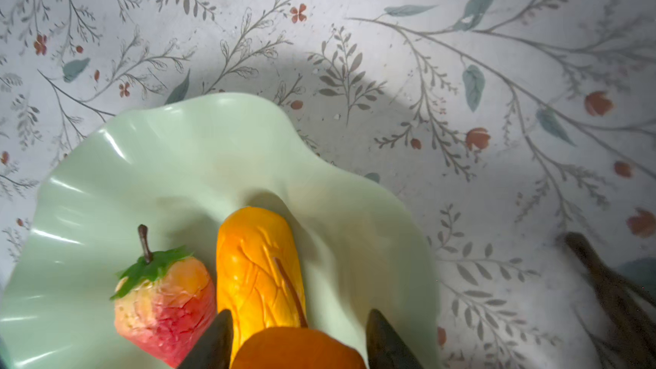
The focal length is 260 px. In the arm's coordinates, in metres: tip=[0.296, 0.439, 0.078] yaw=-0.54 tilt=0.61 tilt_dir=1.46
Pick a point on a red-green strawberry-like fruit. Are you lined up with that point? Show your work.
Red-green strawberry-like fruit: pixel (165, 308)
Where the gripper would land if it went straight down: (298, 324)
Gap right in the image ≈ -0.076 m
Gap up in the image ≈ -0.008 m (measured in the arm's xy plane; from this camera angle, the point appears above the landing spot)
Image right, in the arm's axes = (cos(yaw), sin(yaw)) = (cos(-0.54), sin(-0.54)) = (0.858, -0.514)
Image up, in the arm's axes = (-sin(yaw), cos(yaw)) = (0.514, 0.858)
Move = gap right × image right + gap up × image up = -0.076 × (0.858, -0.514) + (-0.008) × (0.514, 0.858) = (-0.069, 0.032) m
New position = tip + move = (0.296, 0.439) + (-0.069, 0.032) = (0.227, 0.471) m
Distance to move = √((-0.069)² + 0.032²) = 0.076 m
Lined up (within 0.02 m)? 0.076 ≥ 0.02, so no
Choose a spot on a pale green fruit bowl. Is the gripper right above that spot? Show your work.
Pale green fruit bowl: pixel (183, 162)
Where the gripper would land if it went straight down: (298, 324)
Gap right in the image ≈ -0.073 m
Gap up in the image ≈ 0.063 m
Image right, in the arm's axes = (cos(yaw), sin(yaw)) = (cos(-0.54), sin(-0.54)) = (0.858, -0.514)
Image up, in the arm's axes = (-sin(yaw), cos(yaw)) = (0.514, 0.858)
Move = gap right × image right + gap up × image up = -0.073 × (0.858, -0.514) + 0.063 × (0.514, 0.858) = (-0.030, 0.092) m
New position = tip + move = (0.296, 0.439) + (-0.030, 0.092) = (0.266, 0.531) m
Distance to move = √((-0.030)² + 0.092²) = 0.097 m
Lined up (within 0.02 m)? 0.097 ≥ 0.02, so no
